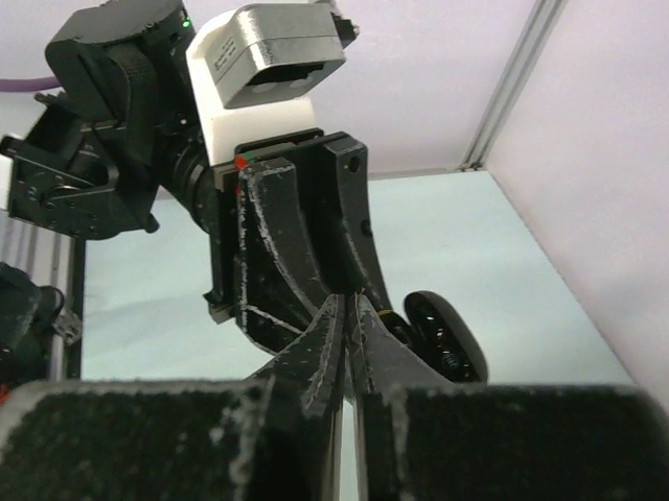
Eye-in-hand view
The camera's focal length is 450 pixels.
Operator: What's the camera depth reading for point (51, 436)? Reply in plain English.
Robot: The scene depth at point (51, 436) is 3.3 centimeters.
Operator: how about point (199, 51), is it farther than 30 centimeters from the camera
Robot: No.
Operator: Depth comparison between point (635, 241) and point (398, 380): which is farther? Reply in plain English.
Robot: Seen from the camera, of point (635, 241) and point (398, 380) the further one is point (635, 241).
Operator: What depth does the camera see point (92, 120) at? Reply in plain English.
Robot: The distance from the camera to point (92, 120) comes out to 24.5 centimeters.
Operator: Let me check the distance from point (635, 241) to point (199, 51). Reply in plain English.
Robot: distance from point (635, 241) to point (199, 51) is roughly 64.0 centimeters
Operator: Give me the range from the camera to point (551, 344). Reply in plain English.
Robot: The camera sees point (551, 344) at a depth of 64.4 centimeters.
